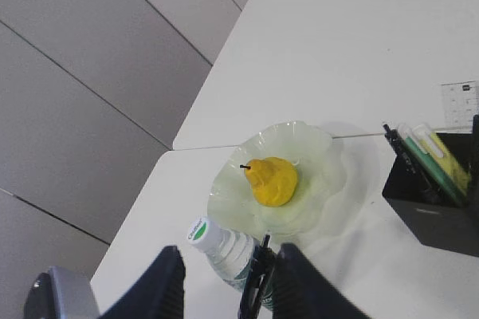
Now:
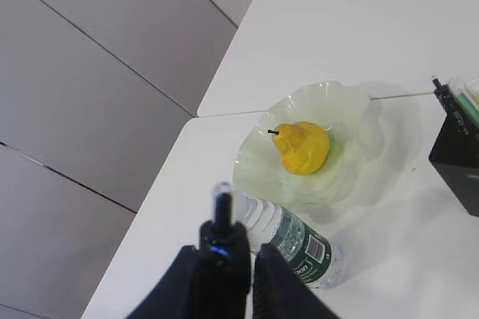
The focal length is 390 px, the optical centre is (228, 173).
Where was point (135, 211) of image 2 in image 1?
[108, 243]
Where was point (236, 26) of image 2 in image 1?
[211, 64]
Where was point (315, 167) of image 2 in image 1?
[284, 200]
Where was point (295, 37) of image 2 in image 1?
[265, 78]
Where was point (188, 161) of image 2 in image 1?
[163, 193]
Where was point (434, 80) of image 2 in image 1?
[384, 126]
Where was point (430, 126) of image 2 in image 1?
[386, 163]
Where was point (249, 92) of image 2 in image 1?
[223, 128]
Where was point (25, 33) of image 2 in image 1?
[3, 65]
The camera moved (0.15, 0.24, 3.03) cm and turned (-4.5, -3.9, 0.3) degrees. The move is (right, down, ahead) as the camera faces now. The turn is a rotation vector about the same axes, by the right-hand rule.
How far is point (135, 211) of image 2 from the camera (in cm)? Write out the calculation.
In image 1: (108, 243)
Lens distortion: small
Without the rotation = (108, 243) rotated by (4.5, 3.9, -0.3) degrees = (138, 211)
Disparity in x = 138 − 135 = 3 px, too small to triangulate
Estimated depth ≈ 137.3 cm
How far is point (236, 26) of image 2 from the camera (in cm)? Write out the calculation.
In image 1: (211, 64)
Lens distortion: small
Without the rotation = (211, 64) rotated by (4.5, 3.9, -0.3) degrees = (237, 30)
Disparity in y = 30 − 26 = 4 px, too small to triangulate
Estimated depth ≈ 160.9 cm
